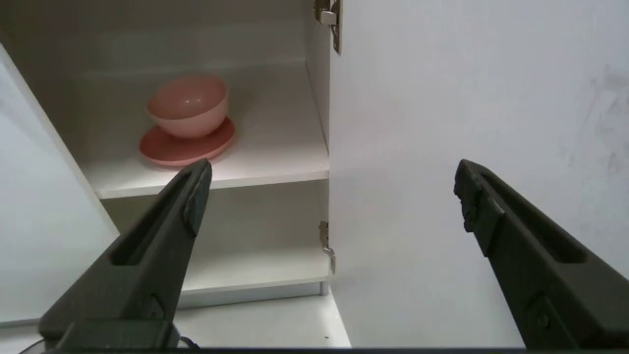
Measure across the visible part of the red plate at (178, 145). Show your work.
Physical size ≈ 16.2 cm
Opposite edges: (140, 150), (233, 138)
Apparent size = √((233 - 140)² + (150 - 138)²) = 94 px
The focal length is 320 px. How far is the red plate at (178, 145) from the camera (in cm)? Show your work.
Distance from the camera = focal length × physical size / apparent size = 320 × 16.2 / 94 = 55.1 cm
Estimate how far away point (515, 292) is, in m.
0.09
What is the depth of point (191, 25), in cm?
79.6
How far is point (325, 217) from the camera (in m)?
0.65
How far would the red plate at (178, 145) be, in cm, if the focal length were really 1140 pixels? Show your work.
Distance from the camera = focal length × physical size / apparent size = 1140 × 16.2 / 94 = 196.5 cm
